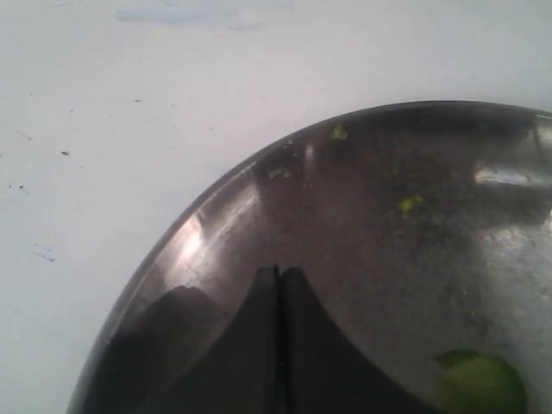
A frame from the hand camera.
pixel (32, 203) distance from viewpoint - 150 mm
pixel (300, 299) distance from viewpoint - 96 mm
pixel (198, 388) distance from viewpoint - 65 mm
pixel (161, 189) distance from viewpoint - 159 mm
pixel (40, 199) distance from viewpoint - 151 mm
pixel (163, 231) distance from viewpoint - 146 mm
